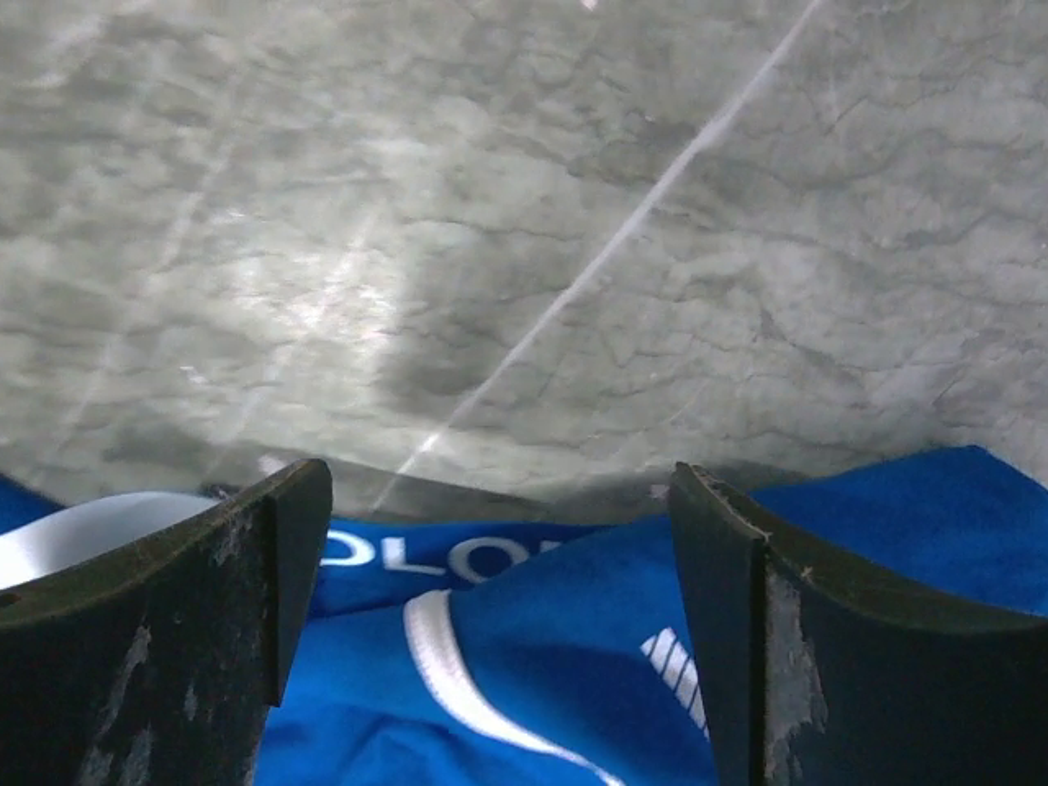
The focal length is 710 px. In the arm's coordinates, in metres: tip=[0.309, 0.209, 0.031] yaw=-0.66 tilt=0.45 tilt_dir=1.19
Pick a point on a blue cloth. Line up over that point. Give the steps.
Blue cloth: pixel (492, 667)
Spot straight below the gripper: (515, 428)
Offset right in the picture ≈ 0.000 m
Offset up in the picture ≈ -0.042 m
Picture right, in the arm's axes = (cos(yaw), sin(yaw)) = (cos(-0.66), sin(-0.66)) = (0.790, -0.613)
Picture up, in the arm's axes = (-sin(yaw), cos(yaw)) = (0.613, 0.790)
Move = offset right · picture right + offset up · picture up = 0.000 · (0.790, -0.613) + (-0.042) · (0.613, 0.790) = (-0.026, -0.033) m
New position = tip + move = (0.309, 0.209) + (-0.026, -0.033) = (0.283, 0.176) m
Distance to move = √((-0.026)² + (-0.033)²) = 0.042 m
Lined up before the move (within 0.02 m)? 0.042 ≥ 0.02, so no
